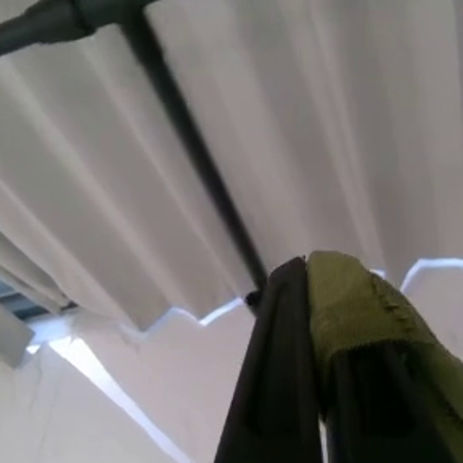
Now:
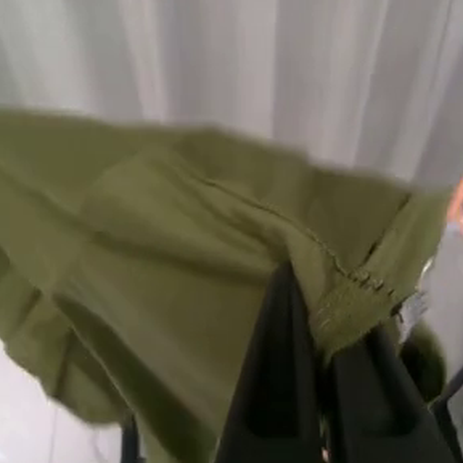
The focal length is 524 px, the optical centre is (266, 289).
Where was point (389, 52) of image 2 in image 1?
out of view
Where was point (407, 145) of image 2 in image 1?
out of view
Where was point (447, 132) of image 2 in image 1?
out of view
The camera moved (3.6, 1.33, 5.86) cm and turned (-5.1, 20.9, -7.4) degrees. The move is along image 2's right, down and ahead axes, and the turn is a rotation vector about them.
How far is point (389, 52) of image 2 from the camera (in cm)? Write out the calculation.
In image 1: out of view, so can't triangulate
Depth ≈ 107.2 cm
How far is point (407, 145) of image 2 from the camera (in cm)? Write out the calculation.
In image 1: out of view, so can't triangulate
Depth ≈ 128.1 cm
